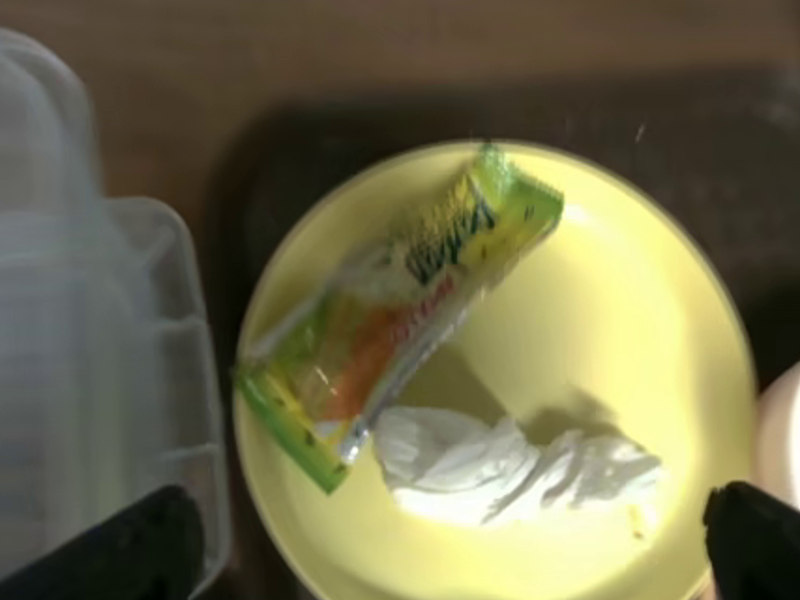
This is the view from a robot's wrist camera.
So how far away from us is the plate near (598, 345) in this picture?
0.248 metres
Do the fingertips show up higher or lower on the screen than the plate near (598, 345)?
lower
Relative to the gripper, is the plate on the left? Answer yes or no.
no
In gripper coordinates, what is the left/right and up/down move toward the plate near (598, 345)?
0.061 metres to the right, then 0.052 metres down
